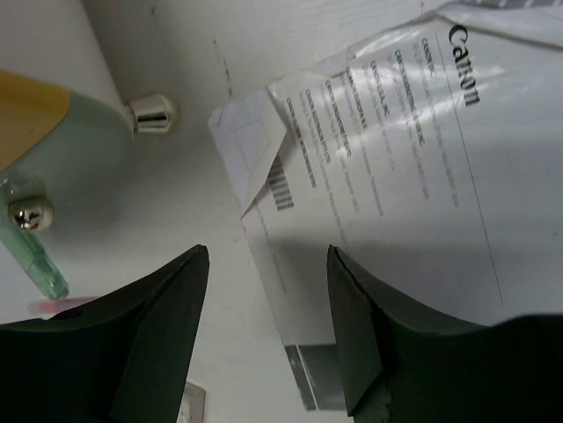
(1) In this photo, does the glossy Canon booklet at (396,167) lie less than 20 cm from the point the shot was taken from?
Solution: yes
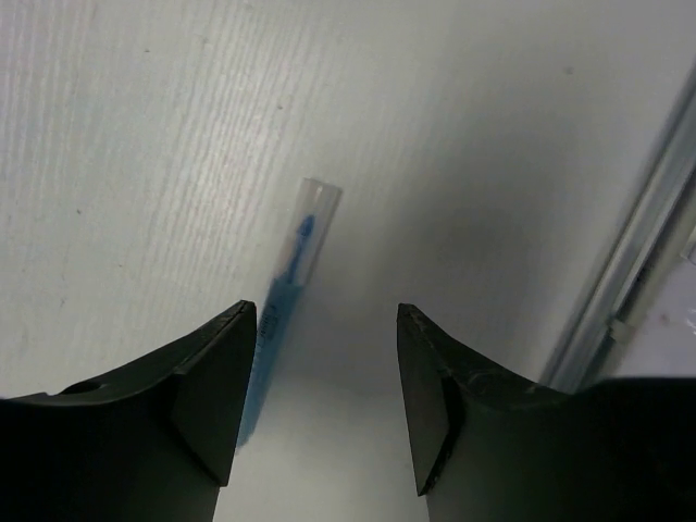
(2) In this photo, does the silver rail at (642,234) lie less than 8 cm from the point the shot was taken from?
Solution: no
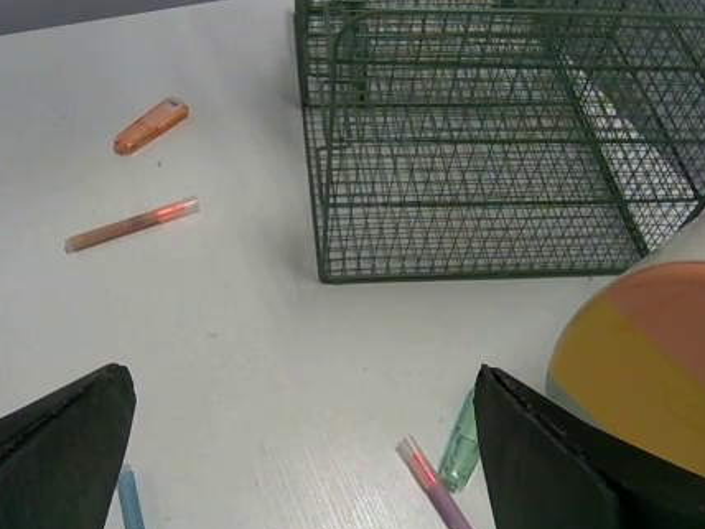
(3) In this photo, does the point at (364,74) lie less than 100 cm from the point the shot was taken from?
Solution: yes
